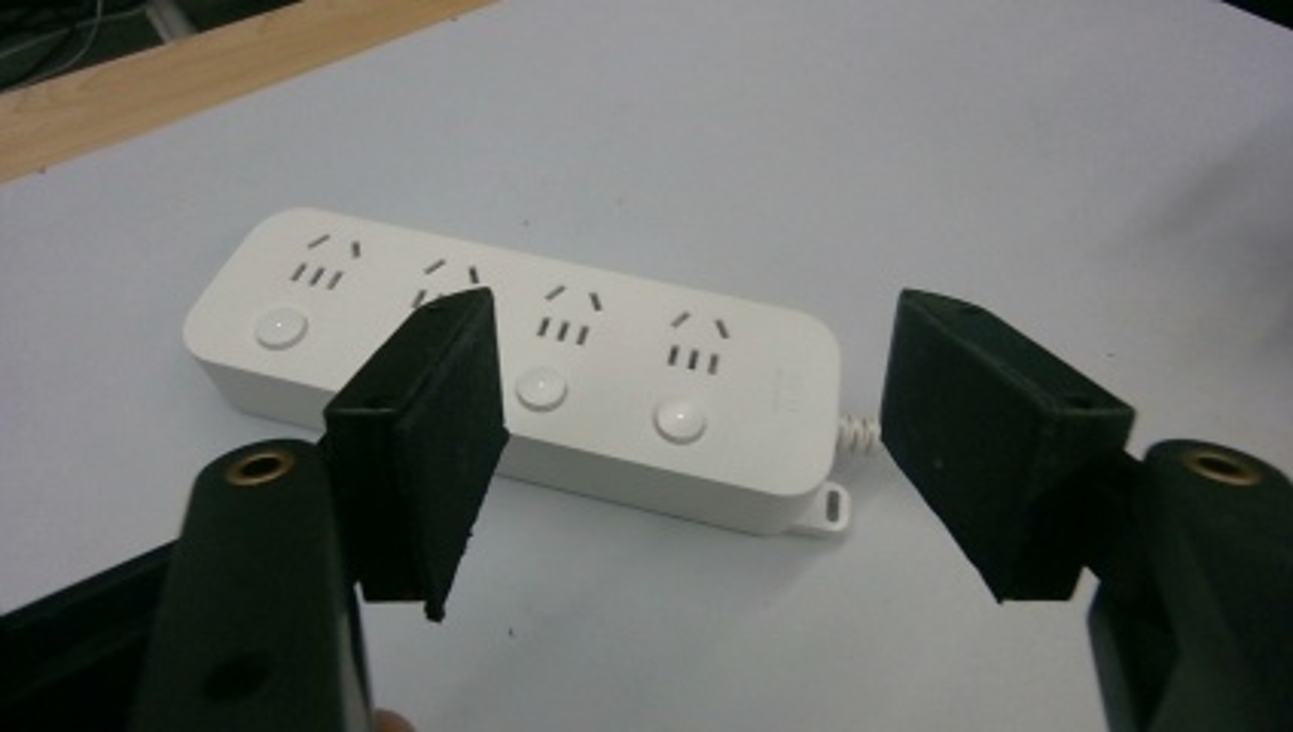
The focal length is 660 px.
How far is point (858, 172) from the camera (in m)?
0.308
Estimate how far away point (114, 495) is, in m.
0.206
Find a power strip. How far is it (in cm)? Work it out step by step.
Location: (672, 382)
Edges: (505, 473), (551, 262)
Size in the image = sqrt((551 - 505)**2 + (473 - 262)**2) = 216 px
Physical size ~ 7.2 cm
Distance from the camera = focal length * physical size / size in the image = 660 * 7.2 / 216 = 22.0 cm
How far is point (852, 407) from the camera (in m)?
0.237
